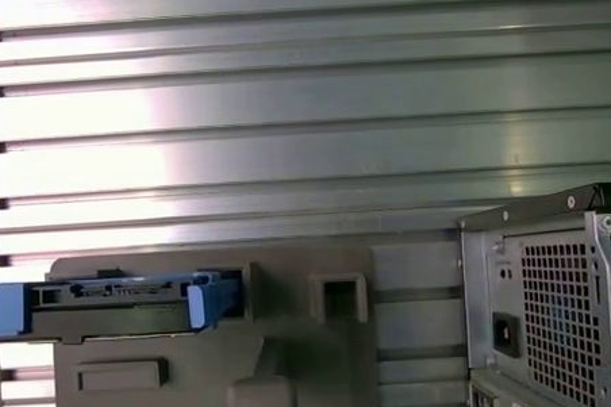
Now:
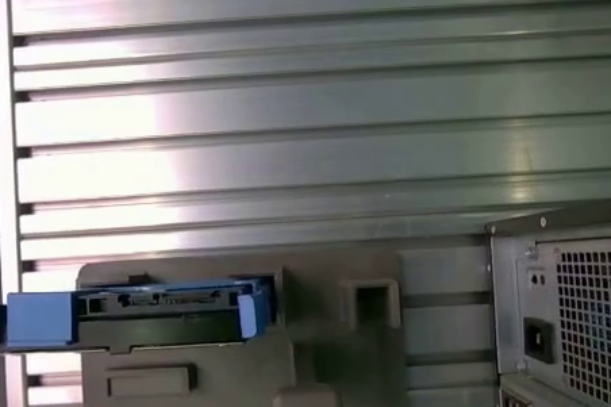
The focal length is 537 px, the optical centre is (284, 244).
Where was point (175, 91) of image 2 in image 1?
[151, 86]
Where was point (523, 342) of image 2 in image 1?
[492, 337]
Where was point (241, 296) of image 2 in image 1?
[190, 287]
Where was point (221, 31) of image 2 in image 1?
[193, 27]
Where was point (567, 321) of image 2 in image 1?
[530, 314]
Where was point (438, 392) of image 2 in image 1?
[409, 387]
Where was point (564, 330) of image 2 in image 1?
[528, 324]
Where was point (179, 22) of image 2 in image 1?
[151, 18]
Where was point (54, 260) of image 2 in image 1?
[28, 255]
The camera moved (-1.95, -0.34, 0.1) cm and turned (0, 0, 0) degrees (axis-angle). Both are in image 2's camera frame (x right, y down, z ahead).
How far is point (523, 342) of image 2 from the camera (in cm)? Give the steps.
Same point in image 1: (492, 337)
Lens distortion: small
Without the rotation = (492, 337) rotated by (0, 0, 0) degrees = (492, 337)
Parallax in x = 492 − 523 = -31 px
Pixels from centre = 492 − 284 = 208 px
Depth = (focal length × move right − pixels from centre × move ahead) ÷ parallax = (537 × (-1.95) − 208 × 0.1) ÷ (-31) = (-1047.15 − 20.8) ÷ (-31) = -1067.95 ÷ (-31) = 34.5 cm
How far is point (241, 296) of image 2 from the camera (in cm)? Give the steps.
Same point in image 1: (190, 287)
Lens distortion: small
Without the rotation = (190, 287) rotated by (0, 0, 0) degrees = (190, 287)
Parallax in x = 190 − 241 = -51 px
Pixels from centre = 190 − 284 = -94 px
Depth = (focal length × move right − pixels from centre × move ahead) ÷ parallax = (537 × (-1.95) − (-94) × 0.1) ÷ (-51) = (-1047.15 − (-9.4)) ÷ (-51) = -1037.75 ÷ (-51) = 20.3 cm
